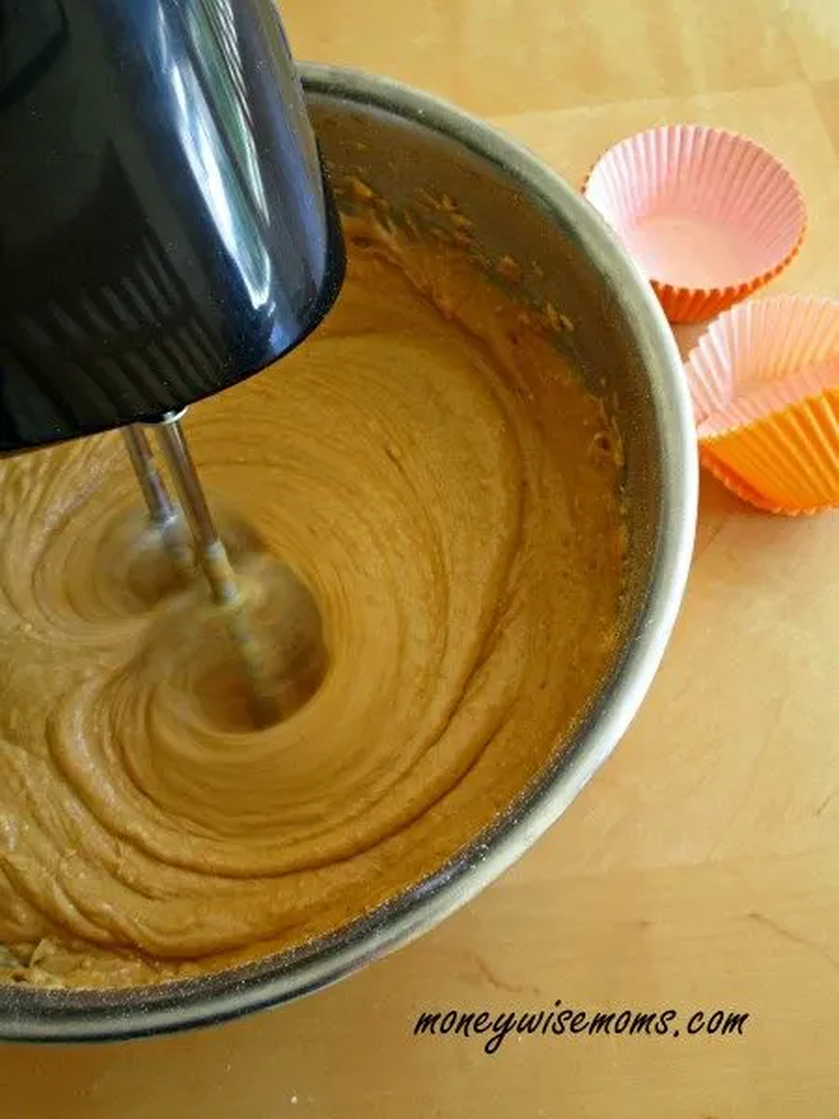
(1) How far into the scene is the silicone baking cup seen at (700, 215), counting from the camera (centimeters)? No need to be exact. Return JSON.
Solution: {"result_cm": 54}
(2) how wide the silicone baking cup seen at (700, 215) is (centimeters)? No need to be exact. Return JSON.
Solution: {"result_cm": 7}
